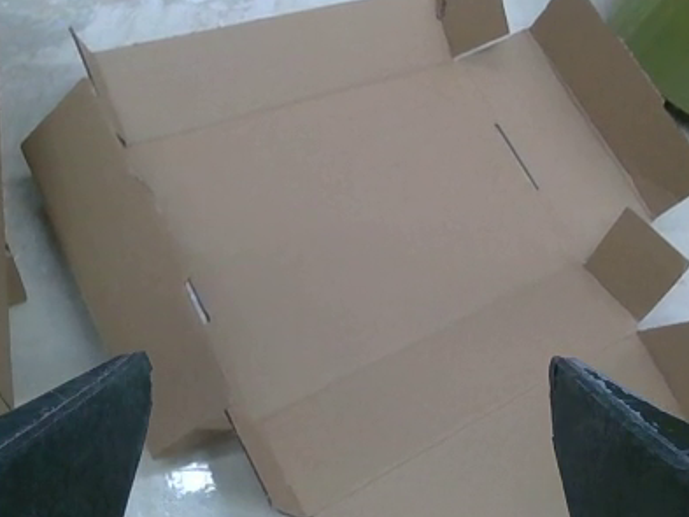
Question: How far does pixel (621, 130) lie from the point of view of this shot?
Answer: I'd say 48.1 cm.

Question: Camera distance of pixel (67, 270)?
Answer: The camera is 37.7 cm from pixel (67, 270).

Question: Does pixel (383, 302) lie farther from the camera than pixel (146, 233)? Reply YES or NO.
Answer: YES

